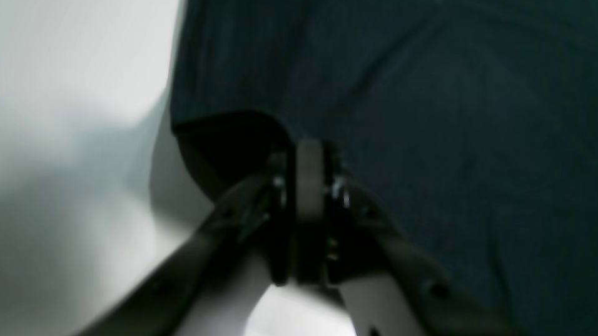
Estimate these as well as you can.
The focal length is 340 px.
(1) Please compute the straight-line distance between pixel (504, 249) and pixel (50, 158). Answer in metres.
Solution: 0.302
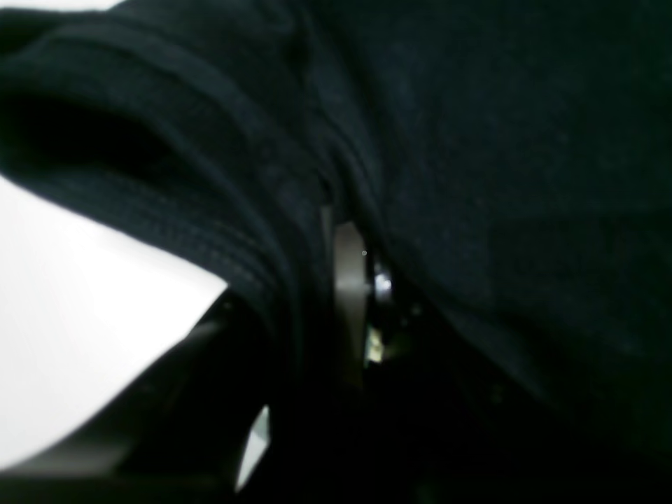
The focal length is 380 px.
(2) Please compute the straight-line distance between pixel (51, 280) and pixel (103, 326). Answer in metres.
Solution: 0.027
